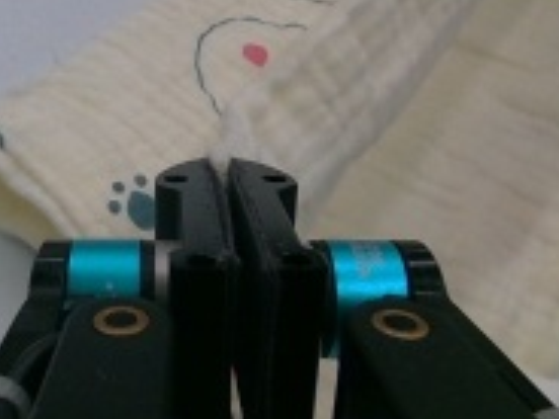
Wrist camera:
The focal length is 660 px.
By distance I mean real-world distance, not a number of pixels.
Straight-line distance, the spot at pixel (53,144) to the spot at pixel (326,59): 76 mm.
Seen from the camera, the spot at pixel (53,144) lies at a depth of 172 mm.
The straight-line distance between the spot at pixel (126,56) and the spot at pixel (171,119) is 33 mm.
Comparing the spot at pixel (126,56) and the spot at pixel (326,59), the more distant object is the spot at pixel (126,56).
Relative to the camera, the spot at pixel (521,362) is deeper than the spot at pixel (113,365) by 113 mm.
